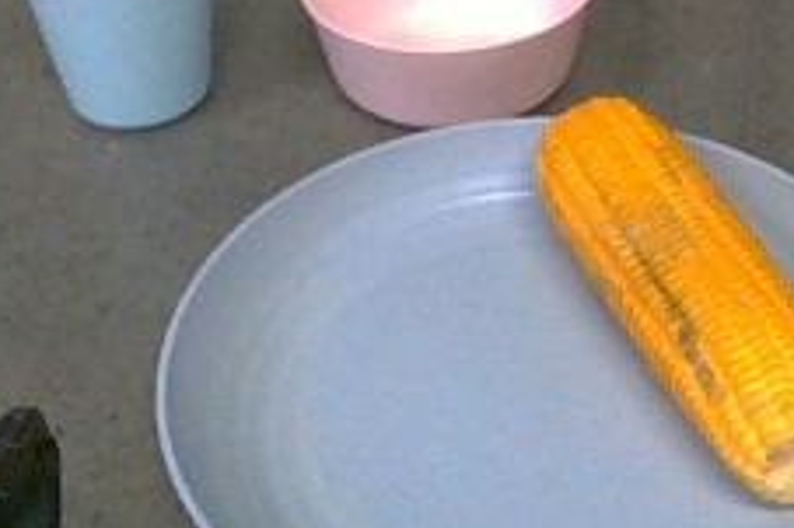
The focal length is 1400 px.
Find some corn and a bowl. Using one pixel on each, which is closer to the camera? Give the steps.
Corn: at (718, 323), depth: about 38.6 cm
Bowl: at (449, 8), depth: about 60.8 cm
Depths: 38.6 < 60.8
Closer: corn
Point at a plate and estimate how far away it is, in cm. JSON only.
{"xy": [417, 435], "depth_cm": 41.1}
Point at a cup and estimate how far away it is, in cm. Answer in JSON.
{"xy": [120, 5], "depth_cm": 51.2}
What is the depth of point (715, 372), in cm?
38.0
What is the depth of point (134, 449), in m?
0.413
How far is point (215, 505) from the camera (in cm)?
36.7
